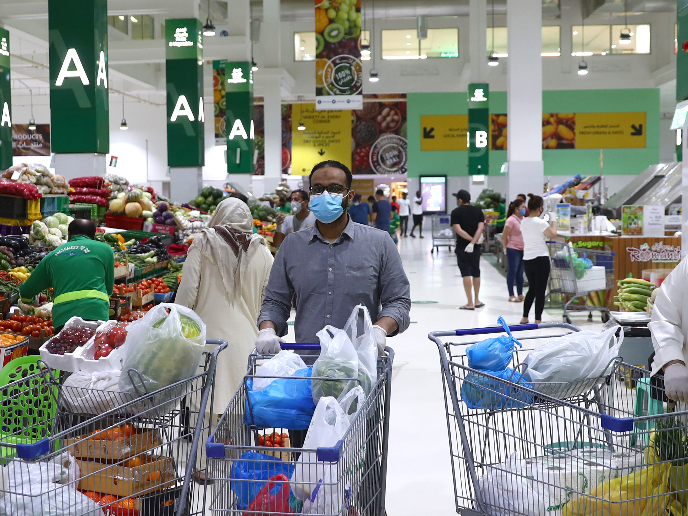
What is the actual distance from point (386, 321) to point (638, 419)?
48.2 inches

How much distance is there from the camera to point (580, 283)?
37.3 feet

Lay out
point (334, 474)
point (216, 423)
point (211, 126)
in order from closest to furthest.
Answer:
1. point (334, 474)
2. point (216, 423)
3. point (211, 126)

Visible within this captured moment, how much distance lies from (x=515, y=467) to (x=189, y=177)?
15517 millimetres

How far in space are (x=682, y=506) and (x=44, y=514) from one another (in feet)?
7.00

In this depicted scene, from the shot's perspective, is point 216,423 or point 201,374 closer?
point 201,374

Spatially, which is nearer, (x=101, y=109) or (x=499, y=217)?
(x=101, y=109)

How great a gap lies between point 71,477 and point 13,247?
187 inches

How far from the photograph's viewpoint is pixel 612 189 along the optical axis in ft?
108

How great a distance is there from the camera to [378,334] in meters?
3.57

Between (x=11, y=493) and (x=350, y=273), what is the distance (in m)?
1.79

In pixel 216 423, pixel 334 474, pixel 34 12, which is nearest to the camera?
pixel 334 474

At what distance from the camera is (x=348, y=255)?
13.6 ft

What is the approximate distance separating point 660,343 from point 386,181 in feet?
98.1

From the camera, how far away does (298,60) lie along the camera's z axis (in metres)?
33.6

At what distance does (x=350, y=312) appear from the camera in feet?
13.6

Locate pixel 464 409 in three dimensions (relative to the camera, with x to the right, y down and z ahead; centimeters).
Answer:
(58, 74, 449)

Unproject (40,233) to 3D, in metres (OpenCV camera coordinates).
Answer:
(-2.76, -0.22, 8.26)

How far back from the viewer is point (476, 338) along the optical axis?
7.18 metres

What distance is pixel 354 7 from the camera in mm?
14801

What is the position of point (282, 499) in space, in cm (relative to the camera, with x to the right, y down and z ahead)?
(-20, 78, 297)

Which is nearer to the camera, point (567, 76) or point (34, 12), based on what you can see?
point (34, 12)

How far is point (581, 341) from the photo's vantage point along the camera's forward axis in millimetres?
3425
